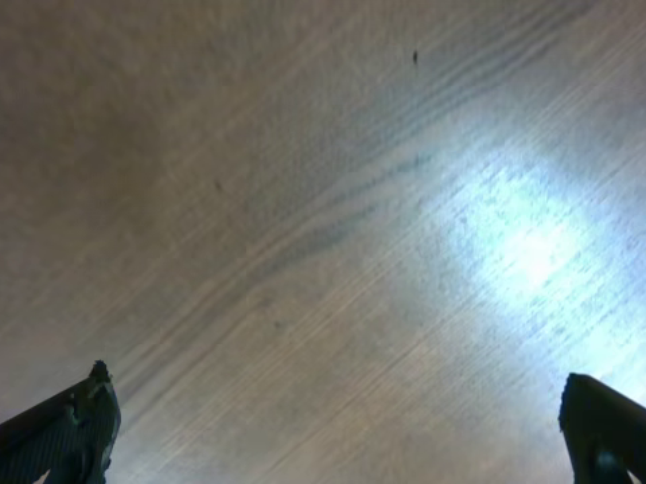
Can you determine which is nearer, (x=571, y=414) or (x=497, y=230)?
(x=571, y=414)

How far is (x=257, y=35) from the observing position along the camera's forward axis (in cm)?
16.1

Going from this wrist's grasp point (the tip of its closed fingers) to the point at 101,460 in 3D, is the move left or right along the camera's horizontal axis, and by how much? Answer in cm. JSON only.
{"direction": "left", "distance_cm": 4.7}

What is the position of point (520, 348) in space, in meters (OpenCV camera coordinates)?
(0.111, 0.060, 0.243)

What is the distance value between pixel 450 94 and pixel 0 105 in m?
0.169

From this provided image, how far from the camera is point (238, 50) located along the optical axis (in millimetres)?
161

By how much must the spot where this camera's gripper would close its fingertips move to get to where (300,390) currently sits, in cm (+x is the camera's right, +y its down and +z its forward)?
(-1.2, 3.9, 12.1)

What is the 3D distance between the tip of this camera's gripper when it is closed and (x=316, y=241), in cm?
10.4

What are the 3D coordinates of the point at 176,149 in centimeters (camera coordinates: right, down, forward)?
(-5.5, -3.5, 16.7)

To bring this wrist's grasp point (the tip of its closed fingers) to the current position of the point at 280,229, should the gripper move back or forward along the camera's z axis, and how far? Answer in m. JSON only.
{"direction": "forward", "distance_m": 0.092}

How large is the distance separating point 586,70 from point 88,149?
8.48 inches

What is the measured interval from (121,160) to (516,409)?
0.249 m

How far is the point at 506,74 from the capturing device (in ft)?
0.620

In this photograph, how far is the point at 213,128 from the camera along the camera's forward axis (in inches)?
6.60

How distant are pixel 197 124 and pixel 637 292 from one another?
258 mm

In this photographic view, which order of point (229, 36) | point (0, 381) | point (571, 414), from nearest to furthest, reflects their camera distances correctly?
point (571, 414), point (229, 36), point (0, 381)

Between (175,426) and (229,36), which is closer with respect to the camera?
(229,36)

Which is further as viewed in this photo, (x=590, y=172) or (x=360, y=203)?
(x=590, y=172)

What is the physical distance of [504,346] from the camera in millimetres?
239

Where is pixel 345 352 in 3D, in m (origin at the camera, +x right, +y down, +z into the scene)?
(0.011, 0.055, 0.215)

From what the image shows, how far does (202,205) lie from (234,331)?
0.060 meters

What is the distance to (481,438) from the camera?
0.258 metres

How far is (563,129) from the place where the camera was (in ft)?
0.671

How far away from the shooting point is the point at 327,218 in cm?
19.1

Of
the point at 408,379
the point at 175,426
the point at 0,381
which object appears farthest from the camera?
the point at 408,379

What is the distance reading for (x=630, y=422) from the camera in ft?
0.237

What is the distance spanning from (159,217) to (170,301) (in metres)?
0.037
